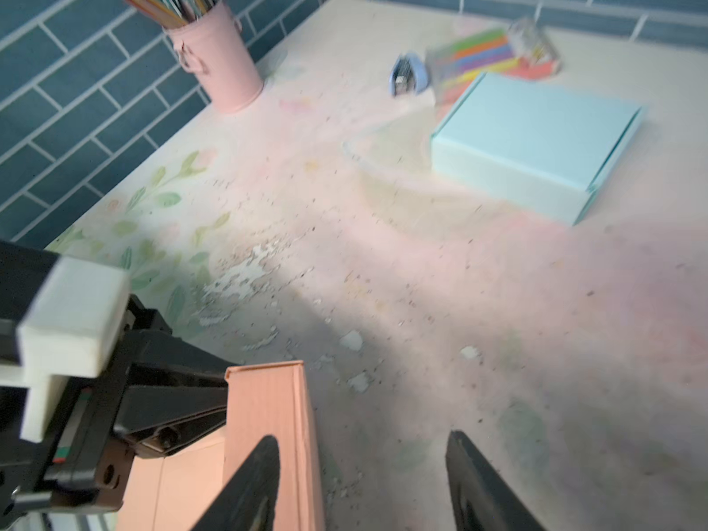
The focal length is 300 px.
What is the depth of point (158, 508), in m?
0.25
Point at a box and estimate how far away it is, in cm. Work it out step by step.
Pixel: (532, 142)
Opposite edges: (451, 109), (612, 167)
Size in the image = √((612 - 451)² + (167 - 109)²) = 171 px
Actual size ≈ 15.2 cm
Distance = focal length × actual size / size in the image = 300 × 15.2 / 171 = 26.7 cm
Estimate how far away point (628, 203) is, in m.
0.27
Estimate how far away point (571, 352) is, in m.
0.23
